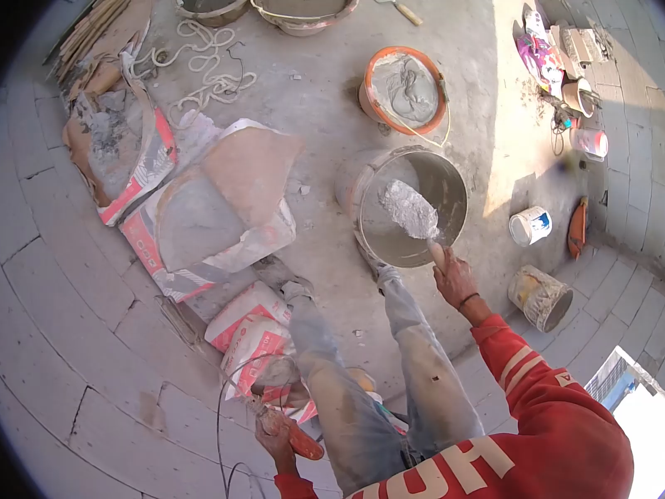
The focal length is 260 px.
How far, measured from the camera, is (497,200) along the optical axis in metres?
1.060

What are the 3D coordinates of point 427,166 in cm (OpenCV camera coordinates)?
(28.1, -25.1, 70.0)

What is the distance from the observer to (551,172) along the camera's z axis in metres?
1.040

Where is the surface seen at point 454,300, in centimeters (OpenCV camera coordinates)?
(25.1, 10.6, 47.7)

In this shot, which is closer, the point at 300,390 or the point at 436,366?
the point at 436,366

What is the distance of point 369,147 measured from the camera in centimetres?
84.3

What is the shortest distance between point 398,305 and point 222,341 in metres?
0.695

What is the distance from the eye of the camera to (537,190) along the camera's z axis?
1091 mm

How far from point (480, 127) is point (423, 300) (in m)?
0.876

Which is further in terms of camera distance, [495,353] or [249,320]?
[249,320]

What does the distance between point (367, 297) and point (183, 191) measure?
0.850 m

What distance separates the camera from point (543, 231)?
973 millimetres

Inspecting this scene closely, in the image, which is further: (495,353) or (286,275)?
(286,275)

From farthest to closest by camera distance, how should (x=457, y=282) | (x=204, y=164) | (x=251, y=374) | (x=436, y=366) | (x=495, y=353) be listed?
(x=251, y=374) → (x=204, y=164) → (x=436, y=366) → (x=457, y=282) → (x=495, y=353)

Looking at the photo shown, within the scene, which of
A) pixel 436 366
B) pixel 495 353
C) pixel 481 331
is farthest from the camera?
pixel 436 366

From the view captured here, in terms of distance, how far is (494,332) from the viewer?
391 millimetres

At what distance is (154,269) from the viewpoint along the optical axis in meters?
0.748

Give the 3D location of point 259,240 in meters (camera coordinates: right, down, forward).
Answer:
(-0.230, -0.029, 0.782)

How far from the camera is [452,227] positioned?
0.656 m

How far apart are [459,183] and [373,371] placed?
3.825 ft

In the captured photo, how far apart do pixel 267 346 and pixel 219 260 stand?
343mm

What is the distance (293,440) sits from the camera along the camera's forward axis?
432 mm

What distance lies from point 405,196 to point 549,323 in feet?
4.611
